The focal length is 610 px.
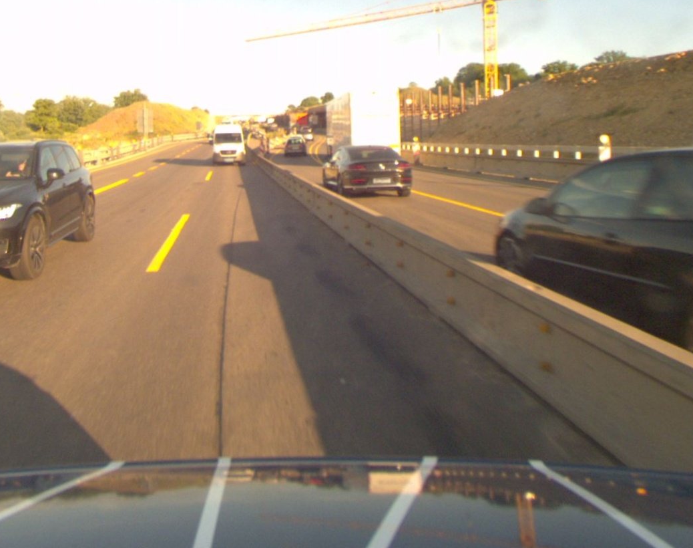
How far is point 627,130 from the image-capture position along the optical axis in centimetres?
2727

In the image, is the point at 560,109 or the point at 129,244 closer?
the point at 129,244

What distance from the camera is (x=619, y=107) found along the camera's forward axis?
1188 inches

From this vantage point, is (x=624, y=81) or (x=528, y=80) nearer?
(x=624, y=81)

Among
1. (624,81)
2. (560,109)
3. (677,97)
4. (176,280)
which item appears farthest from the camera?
(560,109)

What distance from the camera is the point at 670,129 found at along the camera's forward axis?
25218 millimetres

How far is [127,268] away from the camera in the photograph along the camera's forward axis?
8281mm

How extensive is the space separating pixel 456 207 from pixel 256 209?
468 centimetres

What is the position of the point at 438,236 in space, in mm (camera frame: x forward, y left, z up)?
(10849, -1416, 685)

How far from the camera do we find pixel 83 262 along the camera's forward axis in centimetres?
862

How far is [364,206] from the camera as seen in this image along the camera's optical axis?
15262 mm

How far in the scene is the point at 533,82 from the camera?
44.0 m

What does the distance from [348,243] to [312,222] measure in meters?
3.43

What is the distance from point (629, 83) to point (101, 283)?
30902mm

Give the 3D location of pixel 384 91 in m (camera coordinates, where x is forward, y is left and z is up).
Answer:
(29.93, -1.72, 8.96)

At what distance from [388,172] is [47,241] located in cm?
837

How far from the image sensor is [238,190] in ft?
65.0

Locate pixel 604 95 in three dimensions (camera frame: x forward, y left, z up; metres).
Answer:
(32.56, -12.53, 9.12)

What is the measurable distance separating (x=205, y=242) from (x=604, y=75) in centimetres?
3155

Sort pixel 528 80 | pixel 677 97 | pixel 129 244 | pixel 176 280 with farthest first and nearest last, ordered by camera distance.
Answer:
pixel 528 80, pixel 677 97, pixel 129 244, pixel 176 280

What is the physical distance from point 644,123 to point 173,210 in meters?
20.7

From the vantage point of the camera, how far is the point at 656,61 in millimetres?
32620

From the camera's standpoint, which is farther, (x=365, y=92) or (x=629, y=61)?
(x=629, y=61)
